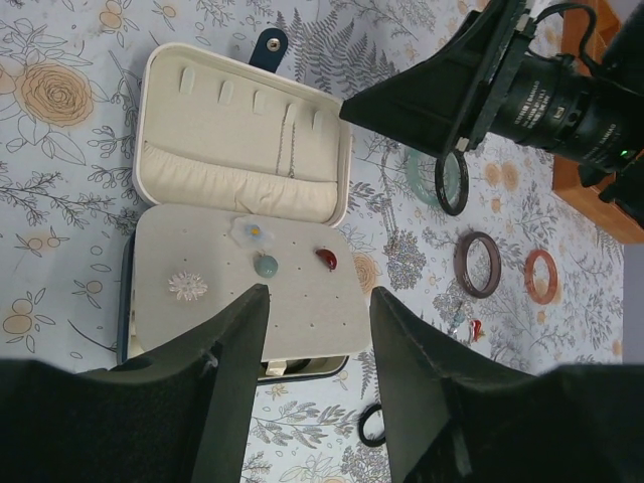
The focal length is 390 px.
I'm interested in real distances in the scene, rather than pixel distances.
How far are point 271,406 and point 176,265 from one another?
14.4 cm

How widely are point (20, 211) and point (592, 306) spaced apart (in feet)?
2.401

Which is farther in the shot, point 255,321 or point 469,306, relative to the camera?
point 469,306

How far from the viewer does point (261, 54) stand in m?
0.281

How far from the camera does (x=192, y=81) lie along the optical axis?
26.6 centimetres

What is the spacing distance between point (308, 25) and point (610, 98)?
0.246 m

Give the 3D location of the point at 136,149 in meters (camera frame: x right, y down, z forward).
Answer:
(-0.115, -0.060, 0.238)

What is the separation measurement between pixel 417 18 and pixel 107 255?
15.86 inches

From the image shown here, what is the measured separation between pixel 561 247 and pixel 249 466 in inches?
20.84

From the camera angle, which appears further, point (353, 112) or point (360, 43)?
point (360, 43)

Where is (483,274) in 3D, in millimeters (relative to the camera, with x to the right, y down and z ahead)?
(189, 33, 464)

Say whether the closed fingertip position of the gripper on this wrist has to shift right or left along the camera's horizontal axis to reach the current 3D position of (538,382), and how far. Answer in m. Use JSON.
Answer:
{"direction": "right", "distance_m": 0.026}

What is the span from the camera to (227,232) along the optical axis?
0.823 feet

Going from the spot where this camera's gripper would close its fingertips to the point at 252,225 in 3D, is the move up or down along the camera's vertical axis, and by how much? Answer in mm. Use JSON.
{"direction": "up", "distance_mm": 32}

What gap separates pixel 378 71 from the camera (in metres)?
0.394

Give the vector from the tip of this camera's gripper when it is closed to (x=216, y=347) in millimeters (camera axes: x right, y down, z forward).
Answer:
(-20, 4, -62)

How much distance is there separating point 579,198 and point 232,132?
1.756ft

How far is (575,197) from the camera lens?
580 millimetres

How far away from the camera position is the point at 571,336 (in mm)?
574

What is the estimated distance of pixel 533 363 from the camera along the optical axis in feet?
1.677

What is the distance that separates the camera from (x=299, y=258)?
273mm

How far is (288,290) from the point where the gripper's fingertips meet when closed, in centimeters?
10.7

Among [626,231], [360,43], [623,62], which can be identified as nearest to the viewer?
[623,62]

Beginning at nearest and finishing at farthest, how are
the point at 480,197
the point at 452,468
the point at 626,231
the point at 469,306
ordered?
the point at 452,468 < the point at 469,306 < the point at 480,197 < the point at 626,231

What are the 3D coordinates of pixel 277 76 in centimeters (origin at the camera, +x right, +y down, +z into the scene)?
(-3.5, -12.4, 28.5)

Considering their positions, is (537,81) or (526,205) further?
(526,205)

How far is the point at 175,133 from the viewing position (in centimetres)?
25.9
